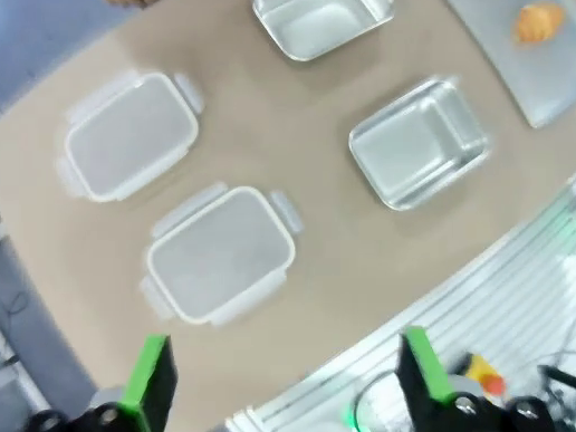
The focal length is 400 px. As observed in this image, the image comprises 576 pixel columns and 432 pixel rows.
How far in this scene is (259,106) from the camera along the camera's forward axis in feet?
1.822

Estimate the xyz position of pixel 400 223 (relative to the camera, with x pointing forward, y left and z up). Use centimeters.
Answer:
(56.4, -16.0, -1.1)

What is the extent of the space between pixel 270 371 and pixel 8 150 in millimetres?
533

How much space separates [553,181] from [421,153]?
25.6 cm

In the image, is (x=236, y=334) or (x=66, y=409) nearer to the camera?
(x=236, y=334)

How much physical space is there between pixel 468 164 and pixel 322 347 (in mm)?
327

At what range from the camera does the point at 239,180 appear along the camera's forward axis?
552 mm

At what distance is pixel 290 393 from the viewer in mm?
683

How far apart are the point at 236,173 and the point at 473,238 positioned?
0.365 meters

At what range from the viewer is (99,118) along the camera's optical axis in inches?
21.07

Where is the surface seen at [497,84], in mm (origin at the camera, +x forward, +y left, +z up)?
(582, -343, 219)

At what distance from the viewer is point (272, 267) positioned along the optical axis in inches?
21.73

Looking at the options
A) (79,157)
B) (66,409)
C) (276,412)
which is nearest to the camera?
(79,157)

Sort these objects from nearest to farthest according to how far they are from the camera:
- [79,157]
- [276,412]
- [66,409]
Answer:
[79,157]
[276,412]
[66,409]

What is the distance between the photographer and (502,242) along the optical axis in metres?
0.719

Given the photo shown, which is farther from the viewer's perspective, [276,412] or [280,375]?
[276,412]

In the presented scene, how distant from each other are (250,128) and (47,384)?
1553mm

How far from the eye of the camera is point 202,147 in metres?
0.549

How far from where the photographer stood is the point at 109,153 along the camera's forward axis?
53.5 cm

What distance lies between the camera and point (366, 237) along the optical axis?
56.1cm

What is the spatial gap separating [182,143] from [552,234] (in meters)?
0.738

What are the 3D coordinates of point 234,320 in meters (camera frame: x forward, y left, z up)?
(0.547, 0.074, -0.146)

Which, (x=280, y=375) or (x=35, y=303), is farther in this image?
(x=35, y=303)
